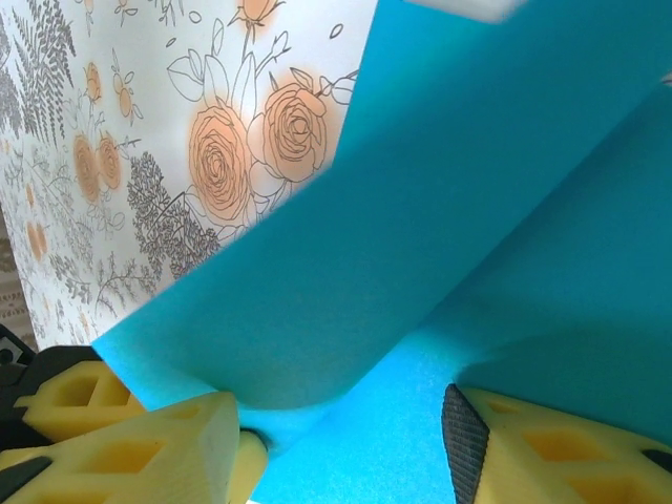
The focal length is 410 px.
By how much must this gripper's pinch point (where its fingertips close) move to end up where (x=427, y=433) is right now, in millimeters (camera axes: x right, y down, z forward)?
(20, 7, 3)

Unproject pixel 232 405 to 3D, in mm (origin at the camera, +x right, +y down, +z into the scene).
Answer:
(-23, 33, 87)

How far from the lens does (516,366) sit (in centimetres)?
7.9

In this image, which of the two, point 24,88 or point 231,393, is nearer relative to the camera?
point 231,393

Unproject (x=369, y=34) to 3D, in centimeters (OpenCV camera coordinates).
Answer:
(0.7, -4.7, 8.8)

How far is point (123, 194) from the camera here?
0.681ft

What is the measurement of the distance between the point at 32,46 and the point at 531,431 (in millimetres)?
343

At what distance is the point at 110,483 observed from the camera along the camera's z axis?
0.057 m

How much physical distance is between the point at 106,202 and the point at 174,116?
0.102 meters

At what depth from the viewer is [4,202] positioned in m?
0.463

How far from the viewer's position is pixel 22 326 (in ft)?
1.915

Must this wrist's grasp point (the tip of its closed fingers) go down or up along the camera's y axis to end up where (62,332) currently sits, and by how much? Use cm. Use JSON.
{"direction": "down", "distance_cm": 4.2}

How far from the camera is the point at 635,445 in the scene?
64 mm

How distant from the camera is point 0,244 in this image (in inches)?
22.03

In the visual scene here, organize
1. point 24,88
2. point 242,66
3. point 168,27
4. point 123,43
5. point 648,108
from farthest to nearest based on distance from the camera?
point 24,88 > point 123,43 > point 168,27 > point 242,66 > point 648,108

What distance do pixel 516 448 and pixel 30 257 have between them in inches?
19.71

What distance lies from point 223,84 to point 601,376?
0.126m

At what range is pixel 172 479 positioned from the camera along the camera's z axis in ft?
0.189

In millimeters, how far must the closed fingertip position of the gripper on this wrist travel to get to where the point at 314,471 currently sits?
51

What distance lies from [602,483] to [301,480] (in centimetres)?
10.2

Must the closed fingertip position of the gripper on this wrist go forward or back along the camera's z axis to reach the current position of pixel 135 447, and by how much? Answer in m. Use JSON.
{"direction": "back", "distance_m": 0.024}

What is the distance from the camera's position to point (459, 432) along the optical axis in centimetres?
8.5

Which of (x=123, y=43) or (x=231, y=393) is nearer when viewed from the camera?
(x=231, y=393)

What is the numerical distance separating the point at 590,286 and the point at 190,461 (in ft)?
0.232

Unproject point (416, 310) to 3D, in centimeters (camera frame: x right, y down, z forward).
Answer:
(1.5, 1.2, 8.1)

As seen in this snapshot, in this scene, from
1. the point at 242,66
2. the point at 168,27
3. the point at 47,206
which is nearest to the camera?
the point at 242,66

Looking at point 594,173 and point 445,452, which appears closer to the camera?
point 594,173
